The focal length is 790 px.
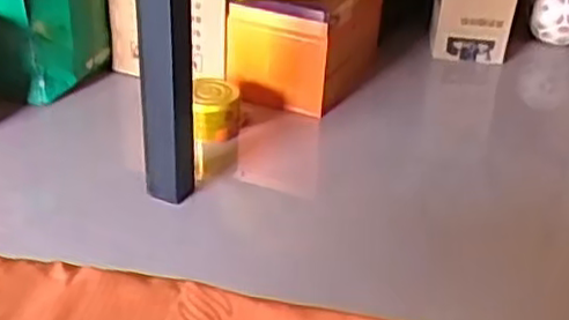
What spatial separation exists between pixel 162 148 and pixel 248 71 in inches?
18.34

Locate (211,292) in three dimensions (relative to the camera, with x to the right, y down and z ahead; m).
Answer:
(-0.053, 0.096, 0.559)

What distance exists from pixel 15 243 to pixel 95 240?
18.7 cm

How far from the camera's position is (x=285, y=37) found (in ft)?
6.08

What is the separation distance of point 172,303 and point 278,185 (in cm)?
144.0

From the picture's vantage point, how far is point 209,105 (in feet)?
5.64

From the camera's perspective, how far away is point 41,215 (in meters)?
1.82

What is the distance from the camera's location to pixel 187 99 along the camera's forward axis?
57.12 inches

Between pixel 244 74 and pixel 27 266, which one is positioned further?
pixel 244 74

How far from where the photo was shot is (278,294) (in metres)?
2.13

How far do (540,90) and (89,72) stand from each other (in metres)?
1.38

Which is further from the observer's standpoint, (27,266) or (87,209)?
(87,209)

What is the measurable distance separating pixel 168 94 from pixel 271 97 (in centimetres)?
56.2

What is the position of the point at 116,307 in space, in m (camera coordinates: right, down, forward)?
(-0.119, 0.104, 0.545)

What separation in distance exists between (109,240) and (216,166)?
1.073 ft

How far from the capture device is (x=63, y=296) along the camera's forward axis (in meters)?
0.55

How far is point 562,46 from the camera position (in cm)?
251.1

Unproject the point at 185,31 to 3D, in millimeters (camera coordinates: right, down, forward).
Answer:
(-168, -217, 1347)

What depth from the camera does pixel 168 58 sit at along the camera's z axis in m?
1.37

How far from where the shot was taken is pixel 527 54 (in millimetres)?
2484
